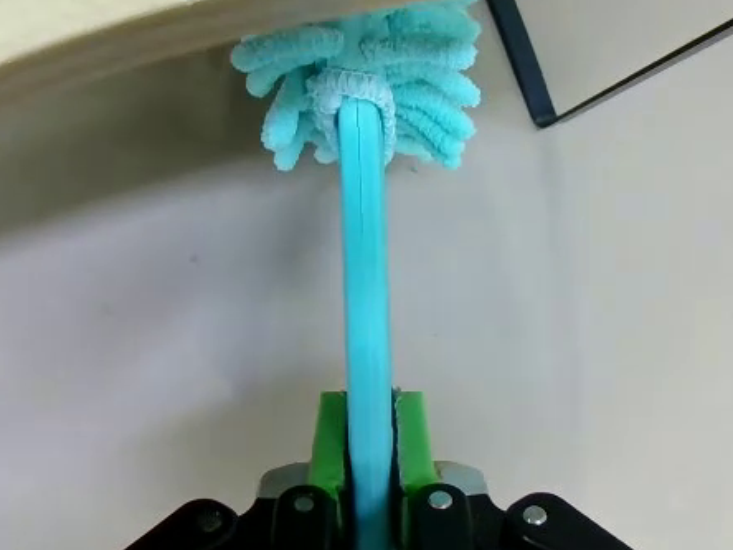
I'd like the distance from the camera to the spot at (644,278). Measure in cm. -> 24.8 cm
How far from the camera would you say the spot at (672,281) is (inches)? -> 9.9 in
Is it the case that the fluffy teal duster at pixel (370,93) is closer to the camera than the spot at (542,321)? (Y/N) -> Y
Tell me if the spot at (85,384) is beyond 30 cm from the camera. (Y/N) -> N
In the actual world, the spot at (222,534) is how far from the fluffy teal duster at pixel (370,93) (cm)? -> 9.4 cm
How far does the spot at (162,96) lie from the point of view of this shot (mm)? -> 215 mm
